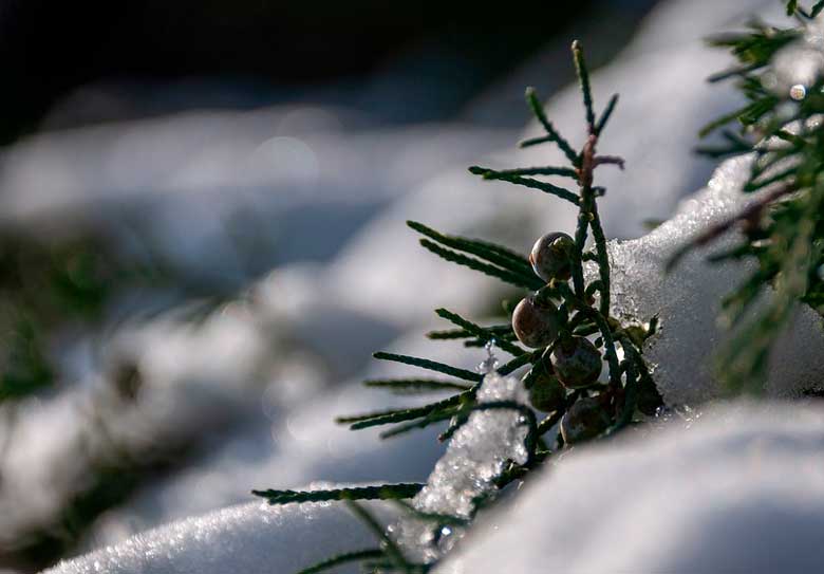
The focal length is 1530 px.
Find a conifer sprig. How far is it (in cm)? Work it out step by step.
Position in the image: (340, 493)
Edges: (251, 493), (423, 486)
Apparent size = √((423 − 251)² + (493 − 486)²) = 172 px
Actual size ≈ 2.4 cm
Distance from the camera = focal length × actual size / apparent size = 1530 × 2.4 / 172 = 21.3 cm
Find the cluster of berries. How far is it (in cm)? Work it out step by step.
Position in the image: (559, 347)
Edges: (538, 239), (578, 440)
Apparent size = √((578 − 538)² + (440 − 239)²) = 205 px
Actual size ≈ 3.0 cm
Distance from the camera = focal length × actual size / apparent size = 1530 × 3.0 / 205 = 22.4 cm
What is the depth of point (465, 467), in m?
0.215
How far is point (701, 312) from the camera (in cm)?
23.6
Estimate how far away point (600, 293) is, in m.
0.232
